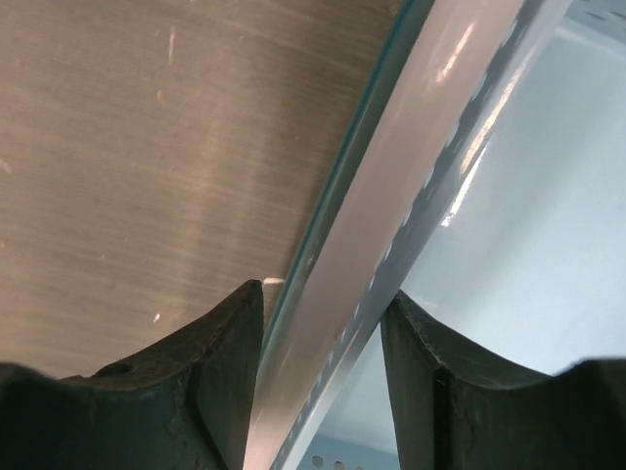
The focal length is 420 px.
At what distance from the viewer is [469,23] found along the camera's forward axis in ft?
0.306

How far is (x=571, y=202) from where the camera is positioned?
9.26 inches

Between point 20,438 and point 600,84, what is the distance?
256 millimetres

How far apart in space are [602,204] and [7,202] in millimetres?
337

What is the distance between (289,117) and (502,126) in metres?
0.112

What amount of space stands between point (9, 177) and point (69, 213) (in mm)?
34

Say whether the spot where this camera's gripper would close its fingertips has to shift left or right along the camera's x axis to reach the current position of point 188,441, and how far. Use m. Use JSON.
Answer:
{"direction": "left", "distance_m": 0.023}

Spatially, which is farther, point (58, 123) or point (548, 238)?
point (548, 238)

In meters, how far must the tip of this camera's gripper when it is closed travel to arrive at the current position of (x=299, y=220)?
0.111

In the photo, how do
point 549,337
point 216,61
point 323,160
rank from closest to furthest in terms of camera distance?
1. point 216,61
2. point 323,160
3. point 549,337

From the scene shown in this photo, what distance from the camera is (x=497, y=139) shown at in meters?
0.221

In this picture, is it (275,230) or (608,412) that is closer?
(608,412)

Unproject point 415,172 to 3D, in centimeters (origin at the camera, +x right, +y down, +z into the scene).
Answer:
(2.6, -1.6, 10.7)

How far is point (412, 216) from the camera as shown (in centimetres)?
11.2

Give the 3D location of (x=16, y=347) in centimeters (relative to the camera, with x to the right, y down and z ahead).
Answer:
(-20.2, 7.7, 29.3)

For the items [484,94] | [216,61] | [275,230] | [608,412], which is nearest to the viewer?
[608,412]

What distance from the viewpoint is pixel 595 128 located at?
0.215 metres

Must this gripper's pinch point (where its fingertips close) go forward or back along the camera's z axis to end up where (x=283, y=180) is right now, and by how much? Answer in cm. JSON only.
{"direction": "forward", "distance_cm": 9.4}

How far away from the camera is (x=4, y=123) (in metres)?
0.221

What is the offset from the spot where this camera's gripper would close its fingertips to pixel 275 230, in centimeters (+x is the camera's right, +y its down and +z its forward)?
(-2.6, -2.3, 11.0)

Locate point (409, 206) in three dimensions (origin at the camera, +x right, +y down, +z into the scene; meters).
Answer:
(0.025, -0.008, 0.111)

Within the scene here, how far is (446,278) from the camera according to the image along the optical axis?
0.861 feet

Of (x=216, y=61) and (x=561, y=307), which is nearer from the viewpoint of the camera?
(x=216, y=61)

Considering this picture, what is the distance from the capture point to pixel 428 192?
110 mm

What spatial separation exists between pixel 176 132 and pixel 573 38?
0.203 metres

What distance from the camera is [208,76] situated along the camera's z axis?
0.215 metres

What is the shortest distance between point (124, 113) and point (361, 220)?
0.164m
